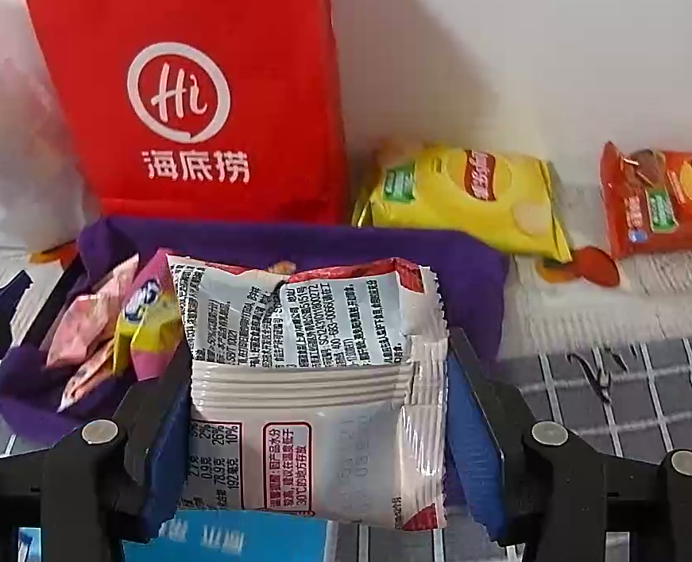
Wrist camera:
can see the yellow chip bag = True.
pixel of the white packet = (316, 372)
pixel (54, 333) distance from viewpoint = 34.1 cm.
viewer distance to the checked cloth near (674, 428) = 28.0 cm.
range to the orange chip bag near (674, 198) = 39.3 cm.
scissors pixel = Not in the image.
